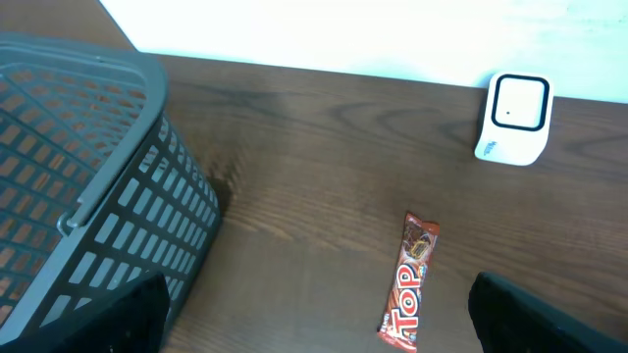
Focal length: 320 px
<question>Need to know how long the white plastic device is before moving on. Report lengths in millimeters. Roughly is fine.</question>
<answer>Probably 135 mm.</answer>
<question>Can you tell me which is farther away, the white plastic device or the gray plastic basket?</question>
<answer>The white plastic device is further away.</answer>
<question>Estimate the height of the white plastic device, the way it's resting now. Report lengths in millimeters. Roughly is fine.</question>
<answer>It stands 88 mm high.</answer>
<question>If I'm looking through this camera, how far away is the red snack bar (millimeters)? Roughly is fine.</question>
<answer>Its depth is about 411 mm.</answer>
